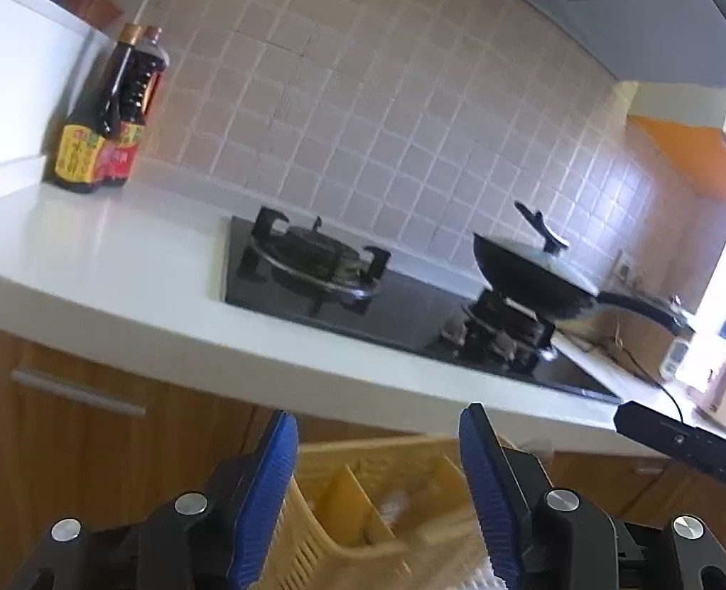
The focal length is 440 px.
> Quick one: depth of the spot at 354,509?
23.0 cm.
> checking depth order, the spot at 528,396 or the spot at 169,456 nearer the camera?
The spot at 169,456.
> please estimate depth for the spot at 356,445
24.7 cm.
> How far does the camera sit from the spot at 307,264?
63.8 cm.
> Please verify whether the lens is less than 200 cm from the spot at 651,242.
Yes.
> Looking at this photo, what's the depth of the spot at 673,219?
126.4 cm.
